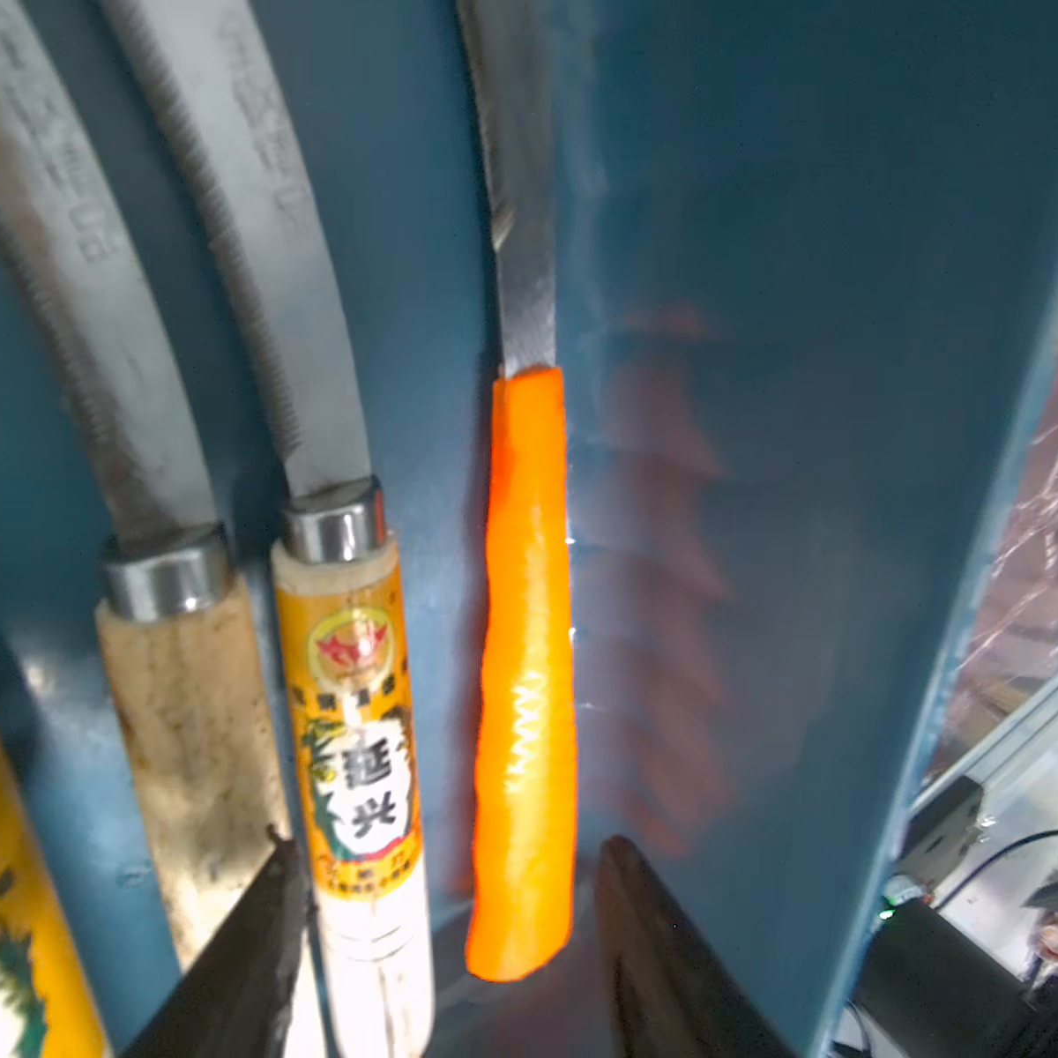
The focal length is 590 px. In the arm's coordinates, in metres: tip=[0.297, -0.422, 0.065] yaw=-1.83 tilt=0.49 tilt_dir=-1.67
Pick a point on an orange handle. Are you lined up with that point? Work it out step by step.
Orange handle: pixel (527, 733)
Going straight down, the gripper lands at: (406, 779)
Gap right in the image ≈ 0.032 m
Gap up in the image ≈ -0.009 m, ignoring height (the point only appears above the landing spot because of the viewpoint)
Image right, in the arm's axes = (cos(yaw), sin(yaw)) = (cos(-1.83), sin(-1.83)) = (-0.256, -0.967)
Image up, in the arm's axes = (-sin(yaw), cos(yaw)) = (0.967, -0.256)
Move = gap right × image right + gap up × image up = 0.032 × (-0.256, -0.967) + (-0.009) × (0.967, -0.256) = (-0.017, -0.029) m
Target = tip + move = (0.297, -0.422) + (-0.017, -0.029) = (0.280, -0.451) m
Distance to move = √((-0.017)² + (-0.029)²) = 0.034 m
Lined up (within 0.02 m)? 0.034 ≥ 0.02, so no
